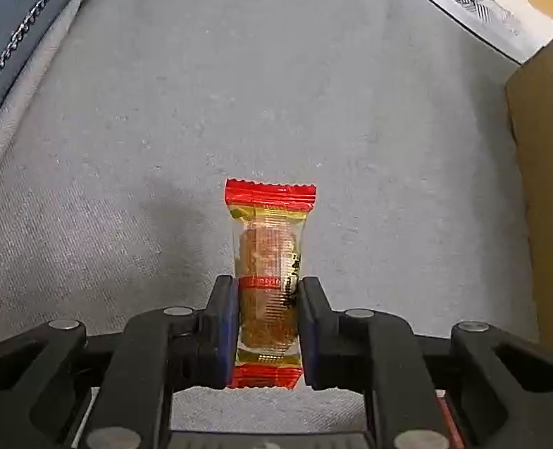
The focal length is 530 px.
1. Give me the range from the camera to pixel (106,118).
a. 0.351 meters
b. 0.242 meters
b. 0.242 meters
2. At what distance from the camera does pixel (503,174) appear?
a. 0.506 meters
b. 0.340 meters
b. 0.340 meters
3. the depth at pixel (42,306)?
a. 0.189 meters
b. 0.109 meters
a. 0.189 meters
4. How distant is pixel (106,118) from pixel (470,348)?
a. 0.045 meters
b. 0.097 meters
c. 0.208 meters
c. 0.208 meters
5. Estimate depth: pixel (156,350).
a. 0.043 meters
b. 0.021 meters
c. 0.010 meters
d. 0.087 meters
d. 0.087 meters
